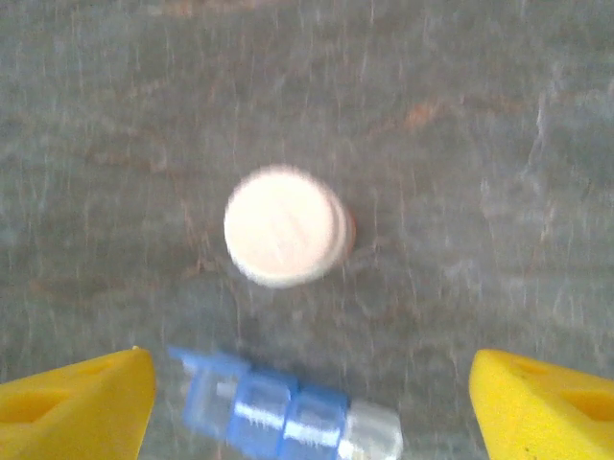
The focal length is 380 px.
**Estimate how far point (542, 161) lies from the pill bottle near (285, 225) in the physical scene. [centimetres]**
14.5

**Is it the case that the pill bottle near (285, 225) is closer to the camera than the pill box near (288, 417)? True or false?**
True

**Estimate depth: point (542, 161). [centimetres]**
19.2

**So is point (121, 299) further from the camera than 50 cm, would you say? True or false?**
False

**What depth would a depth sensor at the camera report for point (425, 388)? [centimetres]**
20.0

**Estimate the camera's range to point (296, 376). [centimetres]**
21.4

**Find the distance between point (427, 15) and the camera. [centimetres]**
20.6

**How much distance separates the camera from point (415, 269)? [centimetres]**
20.3

